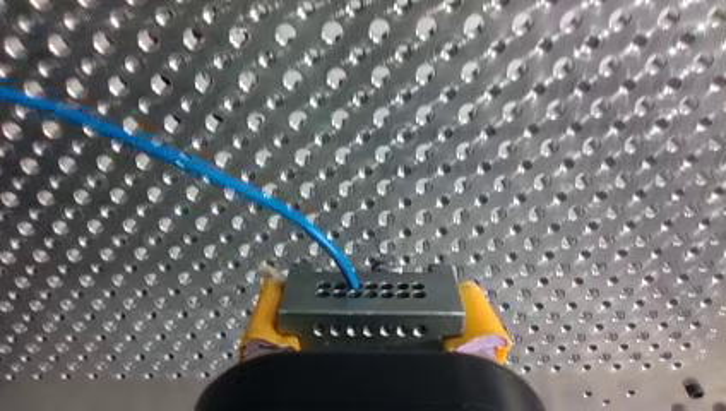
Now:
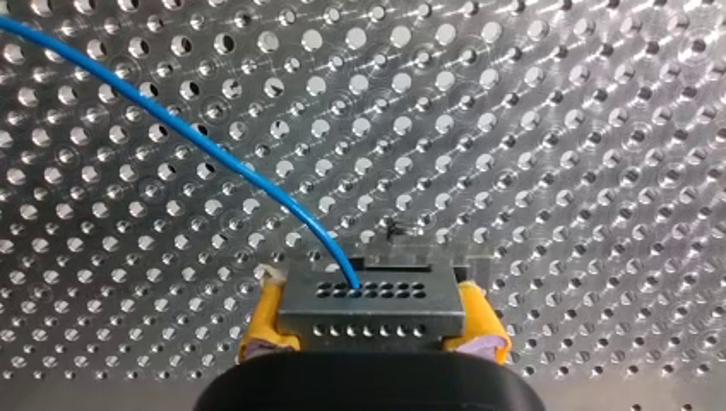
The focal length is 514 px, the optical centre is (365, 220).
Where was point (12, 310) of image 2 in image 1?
[21, 308]
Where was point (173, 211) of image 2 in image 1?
[165, 226]
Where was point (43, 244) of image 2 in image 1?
[43, 254]
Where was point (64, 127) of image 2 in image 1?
[50, 157]
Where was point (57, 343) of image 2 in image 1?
[66, 332]
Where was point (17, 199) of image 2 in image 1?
[13, 218]
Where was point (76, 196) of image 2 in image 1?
[69, 214]
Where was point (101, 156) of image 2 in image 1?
[90, 181]
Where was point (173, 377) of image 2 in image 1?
[177, 357]
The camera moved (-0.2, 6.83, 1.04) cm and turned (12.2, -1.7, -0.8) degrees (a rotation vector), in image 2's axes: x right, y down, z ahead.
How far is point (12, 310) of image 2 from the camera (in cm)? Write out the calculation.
Match in image 1: (21, 308)
Lens distortion: small
With the camera's turn undone = (21, 308) rotated by (-12.2, 1.7, 0.8) degrees = (21, 419)
Shift in y = 419 − 310 = 109 px
Pixels from centre = 419 − 220 = 199 px
Depth = (focal length × move down − pixels from centre × move ahead) / shift = (514 × 6.83 − 199 × 1.04) / 109 = (3510.62 − 206.96) / 109 = 3303.66 / 109 = 30.3 cm
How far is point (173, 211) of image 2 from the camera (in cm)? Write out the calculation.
Match in image 1: (165, 226)
Lens distortion: small
With the camera's turn undone = (165, 226) rotated by (-12.2, 1.7, 0.8) degrees = (177, 334)
Shift in y = 334 − 211 = 123 px
Pixels from centre = 334 − 220 = 114 px
Depth = (focal length × move down − pixels from centre × move ahead) / shift = (514 × 6.83 − 114 × 1.04) / 123 = (3510.62 − 118.56) / 123 = 3392.06 / 123 = 27.6 cm
